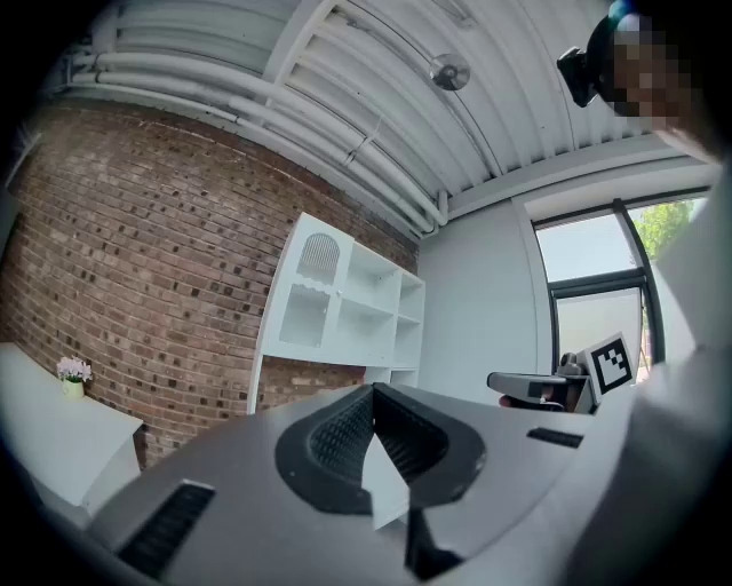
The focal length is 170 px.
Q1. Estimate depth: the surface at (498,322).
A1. 109.9cm

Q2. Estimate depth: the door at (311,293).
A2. 74.7cm

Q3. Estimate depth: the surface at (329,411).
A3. 7.1cm

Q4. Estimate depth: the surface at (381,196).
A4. 136.9cm

